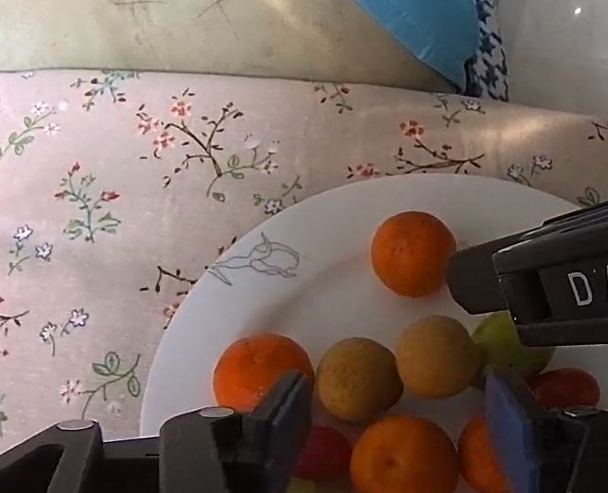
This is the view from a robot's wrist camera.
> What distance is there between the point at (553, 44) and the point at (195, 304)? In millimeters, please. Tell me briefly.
I'd say 927 mm.
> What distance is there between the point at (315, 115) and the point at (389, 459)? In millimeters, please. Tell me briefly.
I'd say 179 mm.
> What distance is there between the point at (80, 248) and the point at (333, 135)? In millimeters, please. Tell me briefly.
I'd say 127 mm.
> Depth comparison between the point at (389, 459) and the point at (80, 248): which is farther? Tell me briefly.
I think the point at (80, 248).
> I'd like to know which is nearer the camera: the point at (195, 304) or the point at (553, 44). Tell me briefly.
Going with the point at (195, 304).
